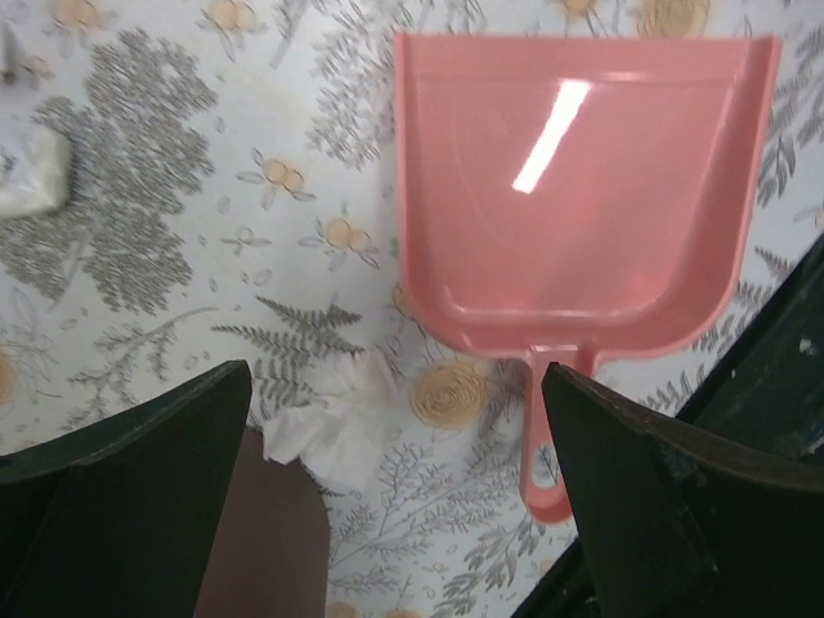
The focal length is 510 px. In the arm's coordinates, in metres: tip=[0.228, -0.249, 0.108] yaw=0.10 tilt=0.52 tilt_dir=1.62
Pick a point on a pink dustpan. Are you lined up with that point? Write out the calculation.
Pink dustpan: pixel (576, 173)
Going straight down, the gripper lands at: (394, 284)
Offset right in the image ≈ 0.077 m
Offset up in the image ≈ 0.051 m
Image right, in the arm's axes = (cos(yaw), sin(yaw)) = (cos(0.10), sin(0.10)) = (0.995, 0.100)
Image up, in the arm's axes = (-sin(yaw), cos(yaw)) = (-0.100, 0.995)
Move = offset right * image right + offset up * image up = 0.077 * (0.995, 0.100) + 0.051 * (-0.100, 0.995) = (0.072, 0.058) m
New position = tip + move = (0.228, -0.249) + (0.072, 0.058) = (0.300, -0.191) m
Distance to move = sqrt(0.072^2 + 0.058^2) = 0.092 m
Lined up (within 0.02 m)? 0.092 >= 0.02, so no
